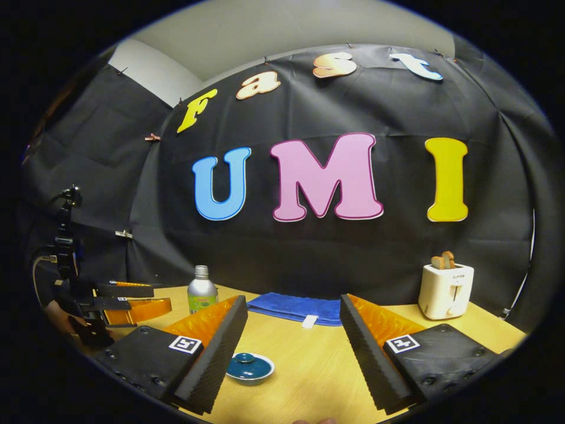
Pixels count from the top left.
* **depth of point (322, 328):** 41.8 cm.
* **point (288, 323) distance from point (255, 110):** 102.5 cm.
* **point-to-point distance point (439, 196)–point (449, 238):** 15.4 cm.
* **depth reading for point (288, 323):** 46.3 cm.
